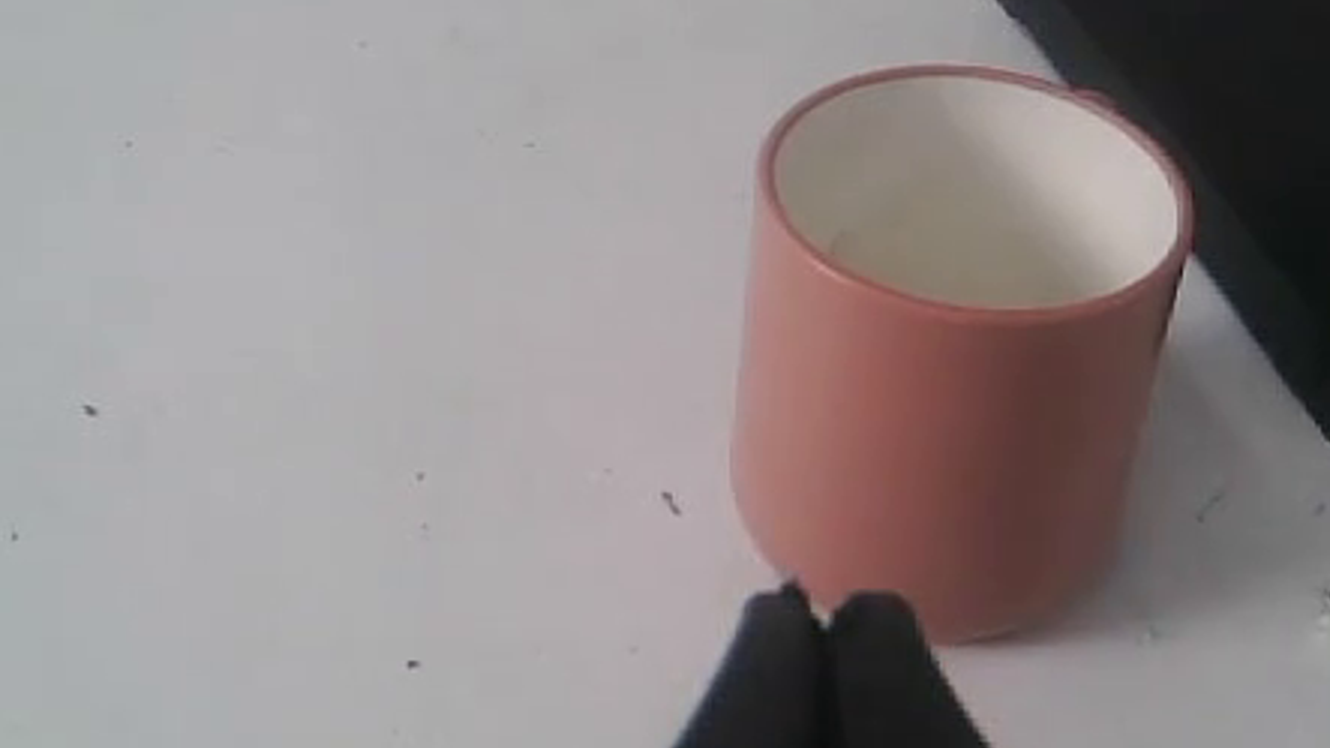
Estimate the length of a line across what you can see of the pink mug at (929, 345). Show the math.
Real size ≈ 7.7 cm
Opposite edges: (744, 298), (1149, 401)
Size in pixels = sqrt((1149 - 744)^2 + (401 - 298)^2) = 418 px
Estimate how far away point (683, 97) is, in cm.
45.8
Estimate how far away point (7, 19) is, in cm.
46.8
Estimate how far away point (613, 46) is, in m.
0.48
